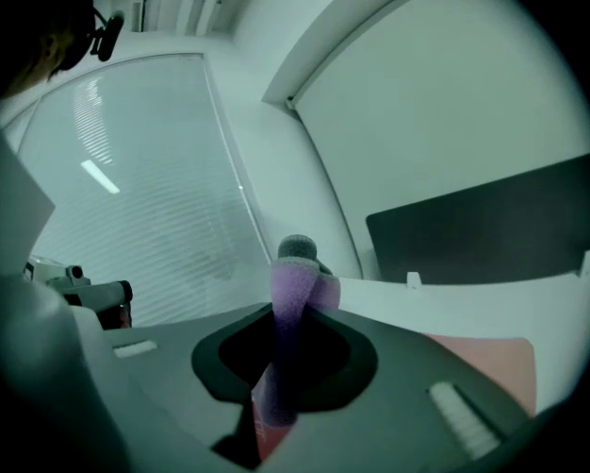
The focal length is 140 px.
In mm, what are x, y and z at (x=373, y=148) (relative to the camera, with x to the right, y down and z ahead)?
(313, -345, 475)

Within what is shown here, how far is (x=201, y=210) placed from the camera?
0.424 m

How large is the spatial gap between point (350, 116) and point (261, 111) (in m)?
0.424

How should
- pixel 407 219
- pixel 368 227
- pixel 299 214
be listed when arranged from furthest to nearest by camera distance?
pixel 299 214, pixel 368 227, pixel 407 219

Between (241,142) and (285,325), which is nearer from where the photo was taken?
(285,325)

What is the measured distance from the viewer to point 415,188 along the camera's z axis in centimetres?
41.8

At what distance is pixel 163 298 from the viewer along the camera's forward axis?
1.073 feet

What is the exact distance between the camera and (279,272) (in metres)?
0.084

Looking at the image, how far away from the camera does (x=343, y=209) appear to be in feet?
2.262

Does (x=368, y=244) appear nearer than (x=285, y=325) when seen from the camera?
No

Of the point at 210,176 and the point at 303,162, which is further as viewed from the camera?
the point at 303,162

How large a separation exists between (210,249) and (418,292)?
2.192ft

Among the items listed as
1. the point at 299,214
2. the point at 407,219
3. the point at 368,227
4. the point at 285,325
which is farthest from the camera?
the point at 299,214

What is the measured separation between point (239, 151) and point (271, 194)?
21.6cm

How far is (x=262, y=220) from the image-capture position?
1.677 feet

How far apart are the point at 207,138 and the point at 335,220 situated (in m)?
0.666

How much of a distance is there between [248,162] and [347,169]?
0.430 metres

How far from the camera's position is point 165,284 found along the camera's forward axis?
338 millimetres

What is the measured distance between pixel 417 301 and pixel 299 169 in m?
0.661

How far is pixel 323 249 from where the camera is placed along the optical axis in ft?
2.048

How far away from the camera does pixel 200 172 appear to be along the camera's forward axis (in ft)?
1.410

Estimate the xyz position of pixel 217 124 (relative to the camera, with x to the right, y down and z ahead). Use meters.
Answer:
(-0.328, -0.480, 0.468)

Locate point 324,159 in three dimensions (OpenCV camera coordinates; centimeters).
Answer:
(15.0, -38.7, 65.8)
